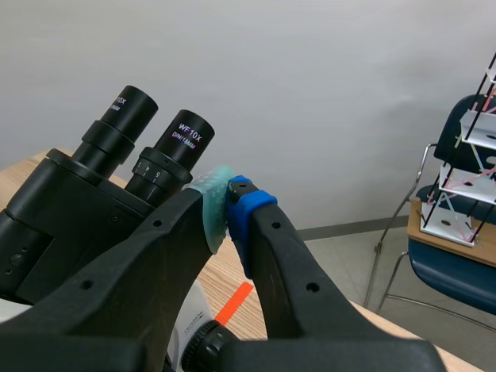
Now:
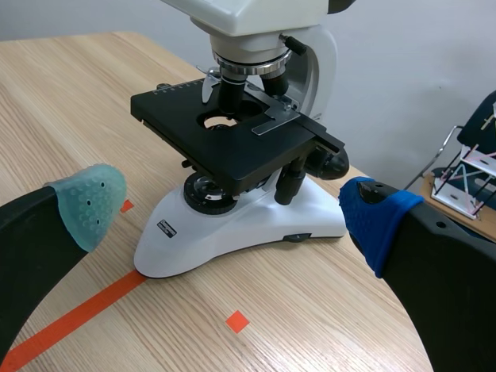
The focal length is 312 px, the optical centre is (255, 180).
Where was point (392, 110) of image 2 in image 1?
[360, 137]
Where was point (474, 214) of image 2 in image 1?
[471, 241]
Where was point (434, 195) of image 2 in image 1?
[423, 227]
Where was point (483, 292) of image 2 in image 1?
on the gripper
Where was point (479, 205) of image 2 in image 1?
[476, 227]
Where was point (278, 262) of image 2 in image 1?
out of view
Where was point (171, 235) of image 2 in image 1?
out of view
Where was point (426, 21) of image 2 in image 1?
[367, 45]
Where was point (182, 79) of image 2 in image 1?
hidden
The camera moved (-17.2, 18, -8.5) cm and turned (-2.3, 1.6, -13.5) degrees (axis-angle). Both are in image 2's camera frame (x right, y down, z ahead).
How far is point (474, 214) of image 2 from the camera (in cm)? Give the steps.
In image 1: (471, 241)
Lens distortion: small
Corrected for the turn = (471, 241) rotated by (2.3, -1.6, 13.5) degrees = (438, 273)
Shift in y = 273 − 214 = 59 px
Pixels from centre = 273 − 180 = 93 px
Depth = (focal length × move down − pixels from centre × move ahead) ÷ shift = (312 × 18 − 93 × (-8.5)) ÷ 59 = (5616 − (-790.5)) ÷ 59 = 6406.5 ÷ 59 = 108.6 cm
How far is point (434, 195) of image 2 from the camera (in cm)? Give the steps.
In image 1: (423, 227)
Lens distortion: small
Corrected for the turn = (423, 227) rotated by (2.3, -1.6, 13.5) degrees = (397, 250)
Shift in y = 250 − 195 = 55 px
Pixels from centre = 250 − 180 = 70 px
Depth = (focal length × move down − pixels from centre × move ahead) ÷ shift = (312 × 18 − 70 × (-8.5)) ÷ 55 = (5616 − (-595)) ÷ 55 = 6211 ÷ 55 = 112.9 cm
